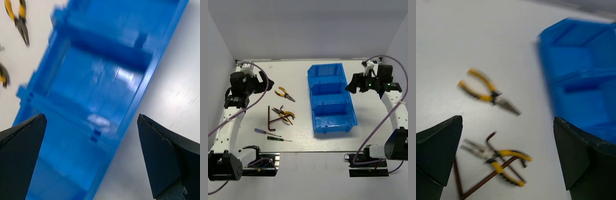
tcp to the bin @ 94,79 along the approach axis, how far
Use mm. Answer: roughly 190 mm
